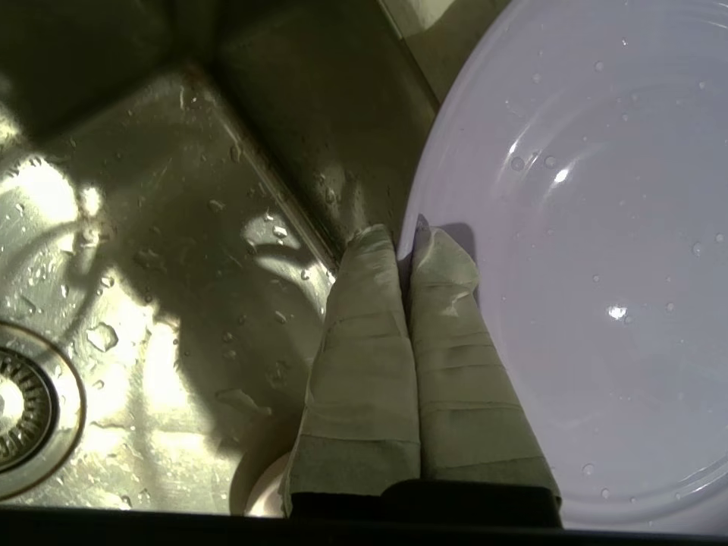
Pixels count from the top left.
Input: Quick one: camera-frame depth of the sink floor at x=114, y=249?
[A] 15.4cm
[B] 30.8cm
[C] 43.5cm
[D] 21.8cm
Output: B
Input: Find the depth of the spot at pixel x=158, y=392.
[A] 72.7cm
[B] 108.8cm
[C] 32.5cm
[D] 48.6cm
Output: C
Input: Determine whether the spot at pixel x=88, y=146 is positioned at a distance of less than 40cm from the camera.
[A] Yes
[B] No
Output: A
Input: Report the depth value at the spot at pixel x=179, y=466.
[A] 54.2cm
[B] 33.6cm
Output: B
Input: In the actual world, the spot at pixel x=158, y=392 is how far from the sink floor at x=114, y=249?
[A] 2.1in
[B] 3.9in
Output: B
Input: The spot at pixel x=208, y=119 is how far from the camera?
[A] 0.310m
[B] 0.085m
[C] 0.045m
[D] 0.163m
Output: A
